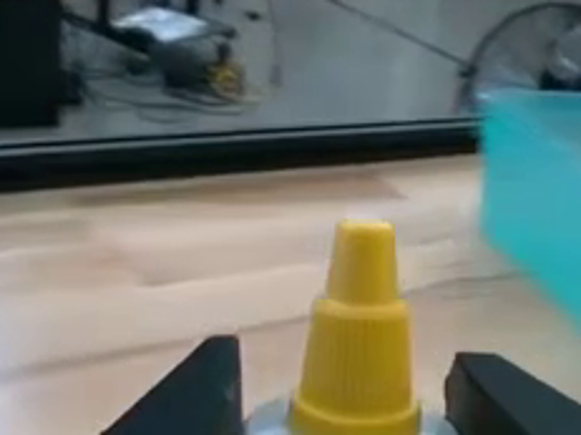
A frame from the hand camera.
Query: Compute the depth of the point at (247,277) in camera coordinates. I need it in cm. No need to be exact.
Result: 34 cm
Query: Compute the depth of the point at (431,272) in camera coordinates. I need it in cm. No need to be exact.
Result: 37 cm
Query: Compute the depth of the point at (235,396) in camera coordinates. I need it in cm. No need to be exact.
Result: 9 cm
